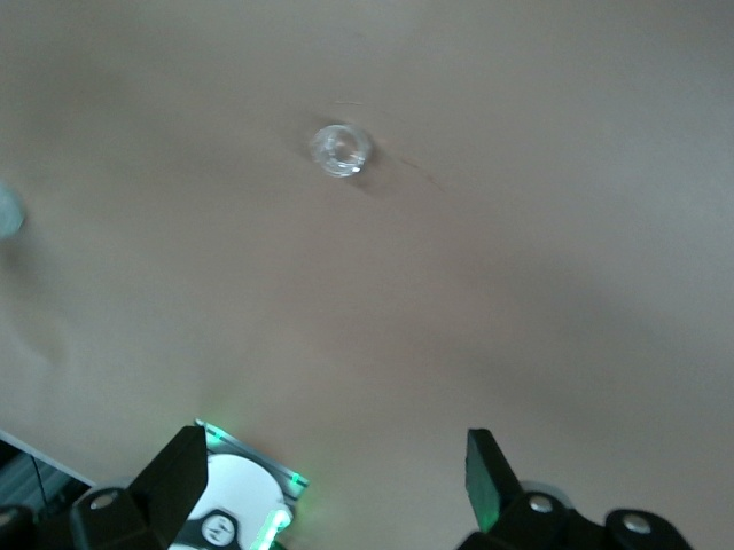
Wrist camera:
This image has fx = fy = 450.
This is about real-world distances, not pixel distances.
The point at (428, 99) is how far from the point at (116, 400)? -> 634 millimetres.
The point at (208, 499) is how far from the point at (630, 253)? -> 621 millimetres.
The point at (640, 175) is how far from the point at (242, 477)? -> 644 millimetres.
